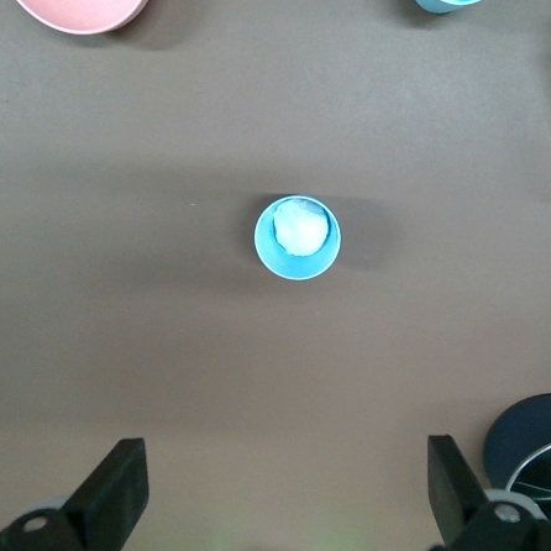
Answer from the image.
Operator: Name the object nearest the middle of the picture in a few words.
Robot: a small blue cup
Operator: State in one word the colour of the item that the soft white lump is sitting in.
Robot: Blue
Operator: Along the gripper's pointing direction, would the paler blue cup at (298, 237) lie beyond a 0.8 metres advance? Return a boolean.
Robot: false
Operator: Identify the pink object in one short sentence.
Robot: It looks like a pink bowl or dish, only partly in view.
